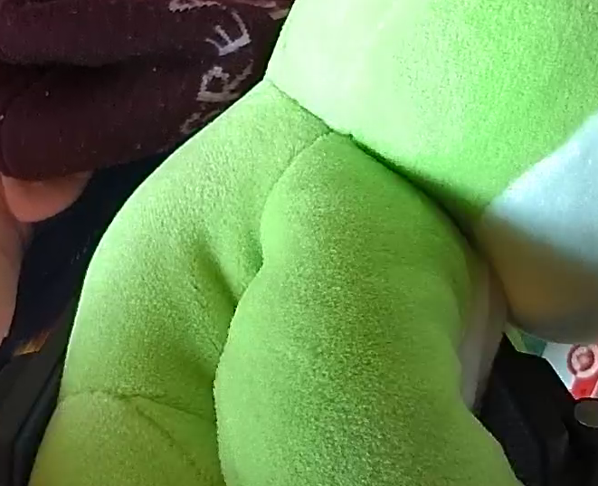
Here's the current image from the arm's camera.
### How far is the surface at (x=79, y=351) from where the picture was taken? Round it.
8cm

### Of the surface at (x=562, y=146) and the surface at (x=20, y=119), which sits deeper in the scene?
the surface at (x=20, y=119)

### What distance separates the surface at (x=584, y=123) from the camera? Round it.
7cm

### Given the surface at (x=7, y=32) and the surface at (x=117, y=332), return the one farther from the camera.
the surface at (x=7, y=32)

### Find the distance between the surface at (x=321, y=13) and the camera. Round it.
9cm

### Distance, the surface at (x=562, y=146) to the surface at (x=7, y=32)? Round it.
17cm

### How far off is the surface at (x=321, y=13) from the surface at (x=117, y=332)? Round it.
6cm

